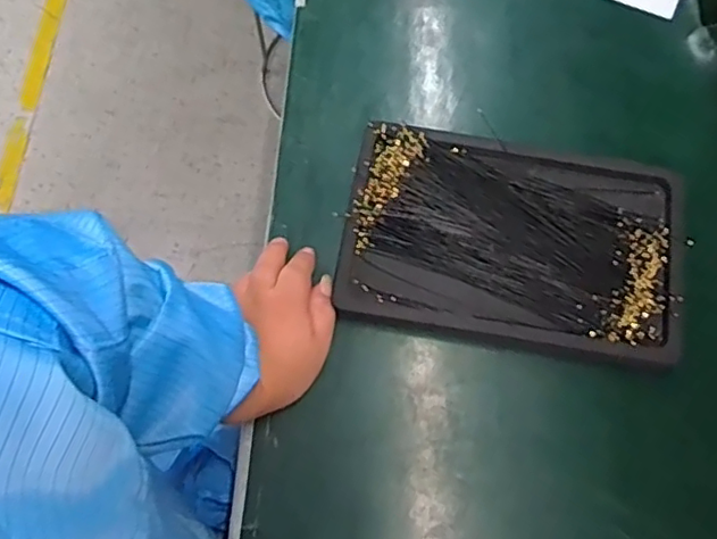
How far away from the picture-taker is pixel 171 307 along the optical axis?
0.36 m

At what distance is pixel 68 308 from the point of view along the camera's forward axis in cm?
27.7

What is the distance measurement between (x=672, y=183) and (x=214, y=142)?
106.7 centimetres

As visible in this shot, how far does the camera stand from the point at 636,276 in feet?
1.52

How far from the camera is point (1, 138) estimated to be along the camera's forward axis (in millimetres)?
1444

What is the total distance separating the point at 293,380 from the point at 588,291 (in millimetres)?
216

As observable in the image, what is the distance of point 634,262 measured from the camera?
466 mm

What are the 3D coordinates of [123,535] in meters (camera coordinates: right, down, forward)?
(-0.082, 0.092, 0.228)

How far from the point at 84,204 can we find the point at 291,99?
95.2cm

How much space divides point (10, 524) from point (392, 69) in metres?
0.45

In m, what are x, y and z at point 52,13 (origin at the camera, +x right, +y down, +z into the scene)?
(-0.693, -0.581, 1.517)

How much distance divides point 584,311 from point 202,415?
10.58 inches

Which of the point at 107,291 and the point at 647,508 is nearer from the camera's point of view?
the point at 107,291

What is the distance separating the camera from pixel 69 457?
0.23m

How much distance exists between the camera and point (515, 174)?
1.628ft

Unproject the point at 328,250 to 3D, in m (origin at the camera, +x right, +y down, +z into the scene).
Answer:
(-0.022, -0.014, 0.485)

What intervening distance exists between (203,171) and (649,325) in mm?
1089

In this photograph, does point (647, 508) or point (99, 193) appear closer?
point (647, 508)

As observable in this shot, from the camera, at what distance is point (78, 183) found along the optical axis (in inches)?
53.82

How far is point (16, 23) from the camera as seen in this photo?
1507mm

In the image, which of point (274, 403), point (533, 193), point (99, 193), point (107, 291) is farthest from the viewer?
point (99, 193)

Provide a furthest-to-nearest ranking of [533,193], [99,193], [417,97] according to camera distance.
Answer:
[99,193] → [417,97] → [533,193]

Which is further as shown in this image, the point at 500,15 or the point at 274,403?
the point at 500,15
